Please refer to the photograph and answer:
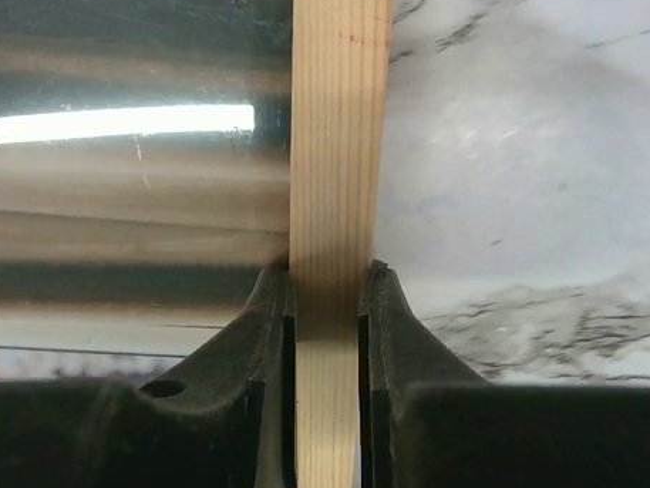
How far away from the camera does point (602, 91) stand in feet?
0.439

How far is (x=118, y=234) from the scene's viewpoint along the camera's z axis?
16.5 centimetres

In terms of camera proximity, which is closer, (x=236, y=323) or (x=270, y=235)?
(x=236, y=323)

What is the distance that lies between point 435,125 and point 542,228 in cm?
4.4

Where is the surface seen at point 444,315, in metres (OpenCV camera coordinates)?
(0.037, 0.022, 0.170)

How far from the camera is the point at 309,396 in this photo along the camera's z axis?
0.166m

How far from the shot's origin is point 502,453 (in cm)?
3.5

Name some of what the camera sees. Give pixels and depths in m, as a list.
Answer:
- narrow wooden rail (344, 37): 0.123 m

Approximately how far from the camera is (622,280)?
0.162m

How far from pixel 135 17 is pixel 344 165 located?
63 mm

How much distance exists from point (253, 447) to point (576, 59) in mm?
113

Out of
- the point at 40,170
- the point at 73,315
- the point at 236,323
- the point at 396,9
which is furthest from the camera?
the point at 73,315

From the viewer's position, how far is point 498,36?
0.129 metres

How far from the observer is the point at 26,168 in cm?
15.7

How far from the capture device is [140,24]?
136mm

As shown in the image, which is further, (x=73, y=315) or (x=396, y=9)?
(x=73, y=315)

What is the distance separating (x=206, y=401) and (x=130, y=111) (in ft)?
0.329

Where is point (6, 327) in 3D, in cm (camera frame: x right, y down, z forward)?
(-9.9, 2.6, 18.1)
